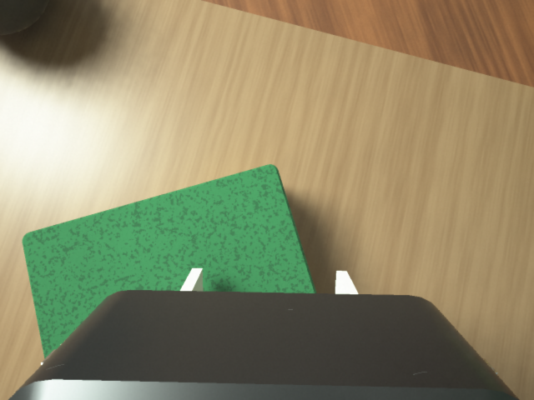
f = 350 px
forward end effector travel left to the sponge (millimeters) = 11
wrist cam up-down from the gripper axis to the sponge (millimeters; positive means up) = 11
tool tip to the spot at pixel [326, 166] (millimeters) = 82
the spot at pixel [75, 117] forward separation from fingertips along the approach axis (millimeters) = 69
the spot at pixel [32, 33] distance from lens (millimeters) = 195
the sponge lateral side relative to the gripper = left
